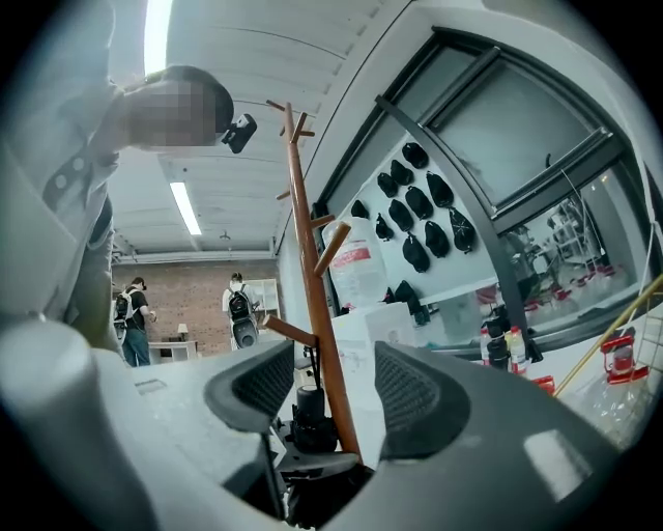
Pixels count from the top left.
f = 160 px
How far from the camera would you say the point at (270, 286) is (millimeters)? 3429 millimeters
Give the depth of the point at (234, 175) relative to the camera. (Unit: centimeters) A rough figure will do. 187 centimeters
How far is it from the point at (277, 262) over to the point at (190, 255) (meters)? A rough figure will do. 2.07 meters
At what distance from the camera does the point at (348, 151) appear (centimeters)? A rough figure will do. 164 centimeters
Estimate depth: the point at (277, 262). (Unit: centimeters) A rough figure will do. 393 centimeters
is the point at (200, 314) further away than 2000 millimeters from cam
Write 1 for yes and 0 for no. 1
